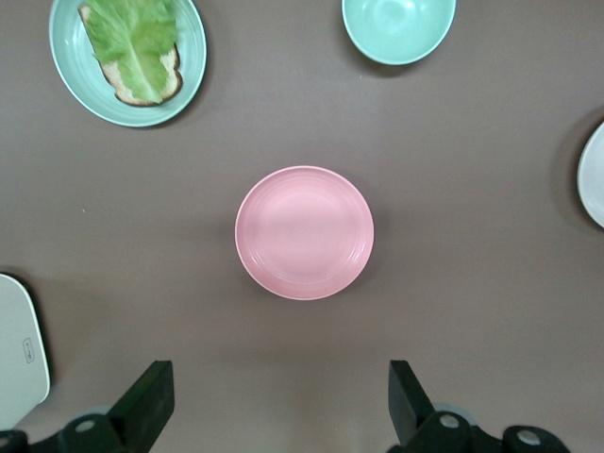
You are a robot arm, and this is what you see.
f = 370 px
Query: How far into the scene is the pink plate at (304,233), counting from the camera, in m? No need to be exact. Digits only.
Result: 0.55
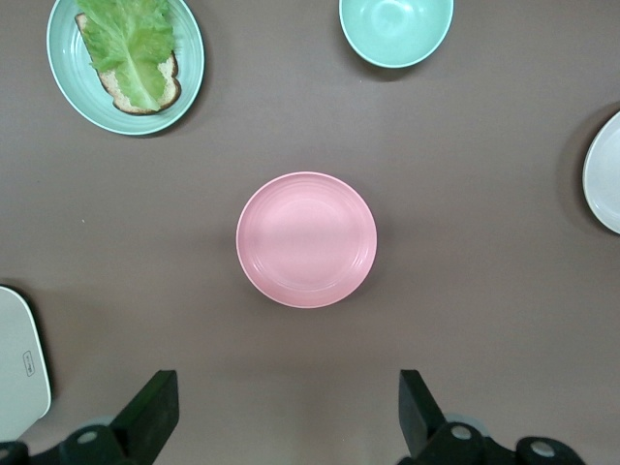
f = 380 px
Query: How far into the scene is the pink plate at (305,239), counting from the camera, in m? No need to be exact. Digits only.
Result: 0.55
